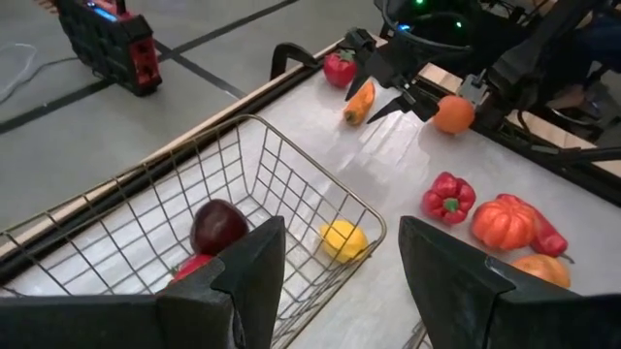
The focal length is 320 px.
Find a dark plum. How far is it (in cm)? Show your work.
Location: (218, 225)
Endpoints: (190, 242), (238, 210)
Apparent size = √((238 - 190)² + (242 - 210)²) = 58 px
Physical size ≈ 6.5 cm
Depth = focal length · physical size / apparent size = 320 · 6.5 / 58 = 35.9 cm
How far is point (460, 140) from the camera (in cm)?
65.2
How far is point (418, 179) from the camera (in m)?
0.555
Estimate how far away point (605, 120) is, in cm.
249.2
